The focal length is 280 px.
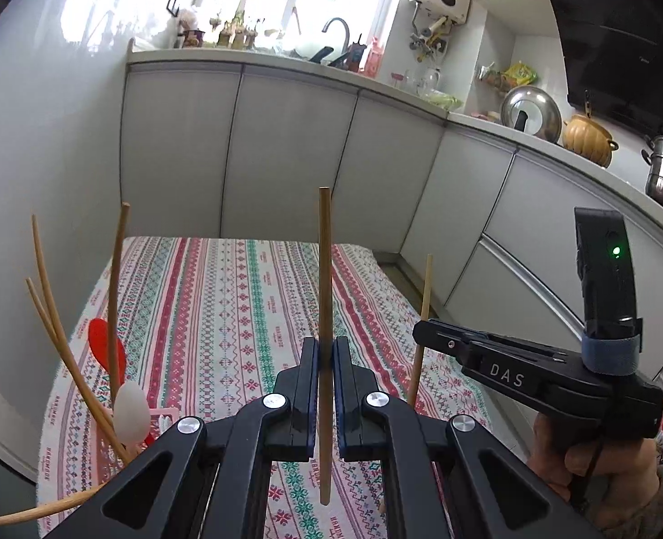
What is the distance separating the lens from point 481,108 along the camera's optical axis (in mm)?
1198

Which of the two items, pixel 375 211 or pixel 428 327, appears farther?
pixel 375 211

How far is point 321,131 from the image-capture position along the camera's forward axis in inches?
35.05

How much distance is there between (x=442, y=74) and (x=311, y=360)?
182.4 centimetres

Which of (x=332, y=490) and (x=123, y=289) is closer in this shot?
(x=332, y=490)

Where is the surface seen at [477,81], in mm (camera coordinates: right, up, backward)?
(794, 1020, -1101)

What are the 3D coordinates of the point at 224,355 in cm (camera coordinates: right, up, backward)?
(-14.6, -11.6, -34.8)

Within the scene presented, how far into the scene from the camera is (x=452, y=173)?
3.235 ft

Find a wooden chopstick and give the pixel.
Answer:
[325, 264]

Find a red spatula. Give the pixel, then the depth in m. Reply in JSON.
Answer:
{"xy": [102, 338], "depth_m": 0.135}

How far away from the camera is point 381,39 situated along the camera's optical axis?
1.18 metres

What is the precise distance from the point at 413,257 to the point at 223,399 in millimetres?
1086

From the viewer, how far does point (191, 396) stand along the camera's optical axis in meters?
0.28

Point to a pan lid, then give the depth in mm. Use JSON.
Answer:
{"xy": [532, 112], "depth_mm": 863}

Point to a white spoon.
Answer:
(131, 413)

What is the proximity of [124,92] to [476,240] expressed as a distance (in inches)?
51.58

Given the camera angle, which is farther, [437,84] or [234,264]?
[437,84]

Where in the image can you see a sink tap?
(347,34)

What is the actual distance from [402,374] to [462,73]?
1.60 metres

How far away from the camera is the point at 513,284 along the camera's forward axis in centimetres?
72.7

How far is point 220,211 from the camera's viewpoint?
953 millimetres

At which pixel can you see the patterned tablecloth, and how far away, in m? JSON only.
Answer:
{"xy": [226, 313], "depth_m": 0.412}

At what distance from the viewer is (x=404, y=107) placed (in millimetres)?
912
